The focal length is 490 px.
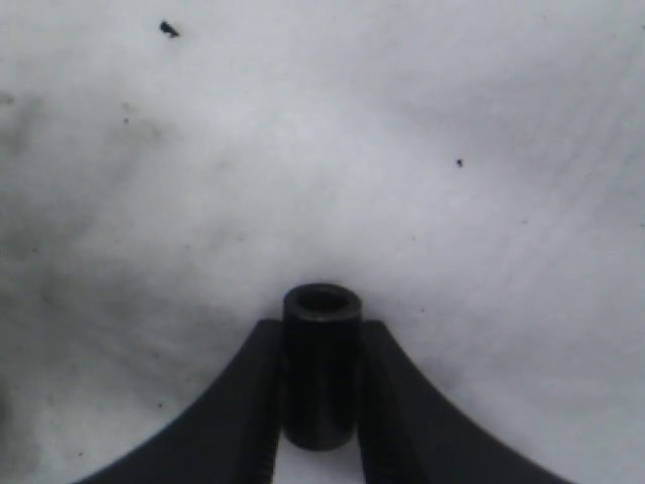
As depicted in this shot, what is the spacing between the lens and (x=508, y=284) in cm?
11.5

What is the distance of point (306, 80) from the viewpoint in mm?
107

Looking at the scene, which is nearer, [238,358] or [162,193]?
[238,358]

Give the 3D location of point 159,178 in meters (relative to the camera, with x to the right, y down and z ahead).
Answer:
(-0.038, -0.009, 0.115)

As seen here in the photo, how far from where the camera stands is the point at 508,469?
0.064 metres

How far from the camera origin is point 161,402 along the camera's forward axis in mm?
131

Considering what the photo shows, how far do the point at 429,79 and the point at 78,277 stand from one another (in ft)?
0.314

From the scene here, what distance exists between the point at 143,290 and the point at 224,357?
26 mm

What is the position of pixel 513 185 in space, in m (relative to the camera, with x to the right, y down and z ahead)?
(0.042, -0.008, 0.109)

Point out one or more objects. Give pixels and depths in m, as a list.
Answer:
- black sleeve [323,378]: 0.102 m

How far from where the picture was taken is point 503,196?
110 millimetres

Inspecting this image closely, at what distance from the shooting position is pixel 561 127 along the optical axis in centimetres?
10.5

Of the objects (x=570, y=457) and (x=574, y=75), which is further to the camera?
(x=570, y=457)

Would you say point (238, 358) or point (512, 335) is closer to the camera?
point (238, 358)

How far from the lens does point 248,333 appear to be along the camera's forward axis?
4.86 inches

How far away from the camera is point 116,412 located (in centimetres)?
13.3

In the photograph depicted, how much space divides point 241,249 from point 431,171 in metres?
0.048

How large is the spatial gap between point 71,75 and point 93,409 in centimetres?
8.6
